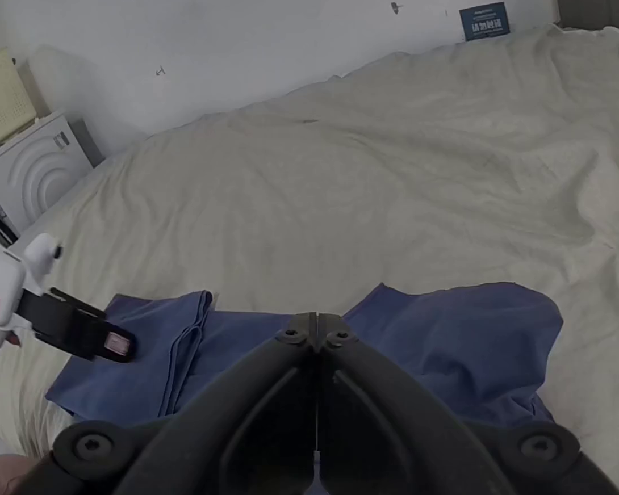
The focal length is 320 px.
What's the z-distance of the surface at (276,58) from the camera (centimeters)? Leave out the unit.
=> 102.2
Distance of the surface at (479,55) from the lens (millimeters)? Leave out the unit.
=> 641
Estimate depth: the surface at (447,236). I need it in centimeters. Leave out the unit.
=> 30.8
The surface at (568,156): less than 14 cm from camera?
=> no
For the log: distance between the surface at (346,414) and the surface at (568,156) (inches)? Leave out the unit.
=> 15.5
